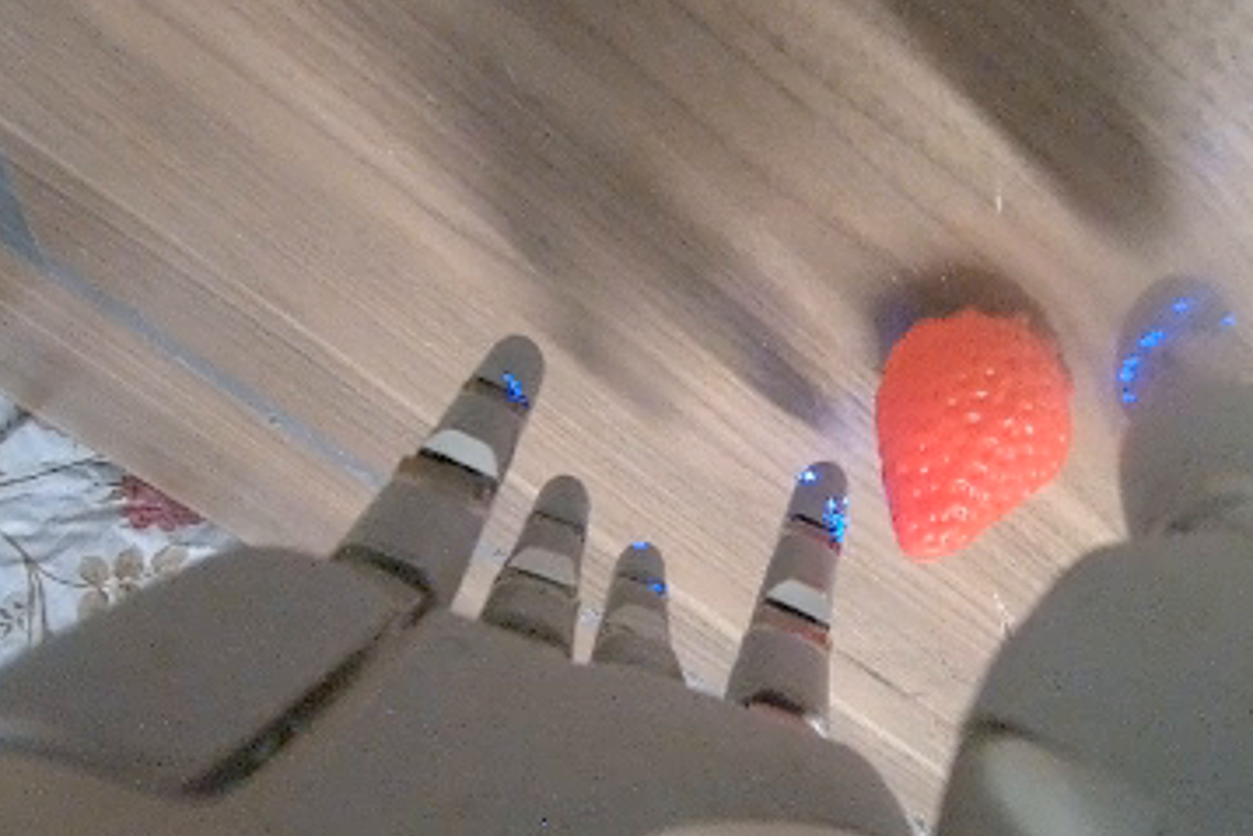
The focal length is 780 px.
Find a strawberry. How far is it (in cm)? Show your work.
Pixel: (964, 424)
Edges: (876, 435), (1072, 435)
Size in the image = 1072 − 876 = 196 px
Physical size ≈ 3.6 cm
Depth = focal length × physical size ÷ size in the image = 780 × 3.6 ÷ 196 = 14.3 cm
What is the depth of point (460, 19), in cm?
16.2
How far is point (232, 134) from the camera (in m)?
0.218
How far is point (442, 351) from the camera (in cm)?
26.0
